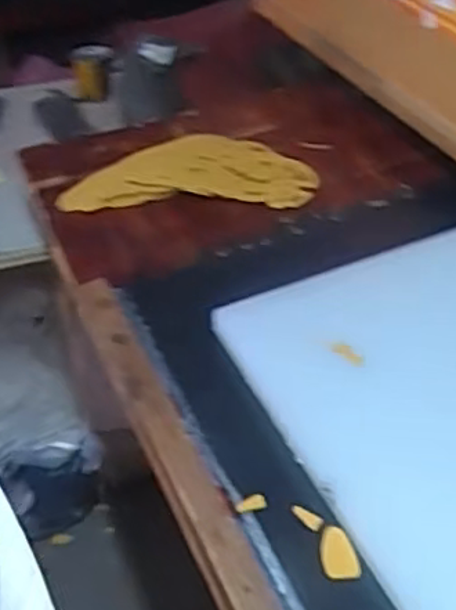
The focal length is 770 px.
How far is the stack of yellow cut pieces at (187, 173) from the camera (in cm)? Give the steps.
Endpoints: (65, 189), (319, 186)
Physical size ≈ 36.8 cm
Size in pixels = √((319 - 65)² + (189 - 186)²) = 254 px
Depth = focal length · physical size / size in pixels = 770 · 36.8 / 254 = 111.6 cm
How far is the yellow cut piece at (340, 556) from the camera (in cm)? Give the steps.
Endpoints: (331, 525), (345, 580)
Physical size ≈ 4.9 cm
Size in pixels = √((345 - 331)² + (580 - 525)²) = 57 px
Depth = focal length · physical size / size in pixels = 770 · 4.9 / 57 = 66.2 cm
